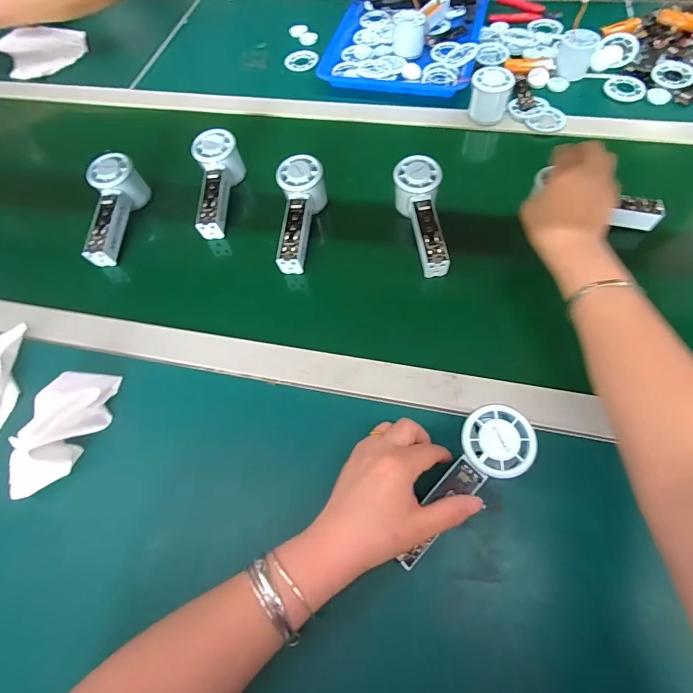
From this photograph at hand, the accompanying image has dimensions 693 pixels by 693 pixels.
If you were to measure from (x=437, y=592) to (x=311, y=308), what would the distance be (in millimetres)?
389

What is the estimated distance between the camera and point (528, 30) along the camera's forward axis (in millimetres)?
637

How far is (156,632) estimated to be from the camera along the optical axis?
0.316 metres

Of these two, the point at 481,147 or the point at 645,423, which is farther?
the point at 481,147

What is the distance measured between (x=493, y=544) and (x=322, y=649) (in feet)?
0.521

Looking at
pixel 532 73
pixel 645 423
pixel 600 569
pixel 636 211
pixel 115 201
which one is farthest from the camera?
pixel 532 73

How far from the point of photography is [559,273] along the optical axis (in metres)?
0.365

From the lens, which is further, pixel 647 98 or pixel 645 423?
pixel 647 98

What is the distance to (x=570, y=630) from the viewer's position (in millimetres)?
319

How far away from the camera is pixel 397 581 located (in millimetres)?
347

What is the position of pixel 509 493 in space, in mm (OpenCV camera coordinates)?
(148, 130, 363)

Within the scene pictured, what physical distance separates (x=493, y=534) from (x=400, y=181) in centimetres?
39.1

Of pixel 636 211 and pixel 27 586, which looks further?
pixel 636 211

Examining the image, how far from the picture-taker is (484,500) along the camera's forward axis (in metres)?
0.362

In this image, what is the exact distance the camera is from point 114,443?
1.442 feet

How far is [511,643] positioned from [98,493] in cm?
40.1

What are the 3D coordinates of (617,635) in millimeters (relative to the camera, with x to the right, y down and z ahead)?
(208, 219, 313)

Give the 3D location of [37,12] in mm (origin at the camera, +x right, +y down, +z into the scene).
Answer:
(-562, -613, 703)

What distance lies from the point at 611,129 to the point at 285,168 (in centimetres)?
47.6

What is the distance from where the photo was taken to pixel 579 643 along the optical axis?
31.4 centimetres

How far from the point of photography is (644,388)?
28.5 cm

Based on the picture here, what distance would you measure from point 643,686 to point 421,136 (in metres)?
0.712

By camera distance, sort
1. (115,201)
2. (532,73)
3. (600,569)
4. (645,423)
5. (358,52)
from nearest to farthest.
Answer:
1. (645,423)
2. (600,569)
3. (115,201)
4. (532,73)
5. (358,52)
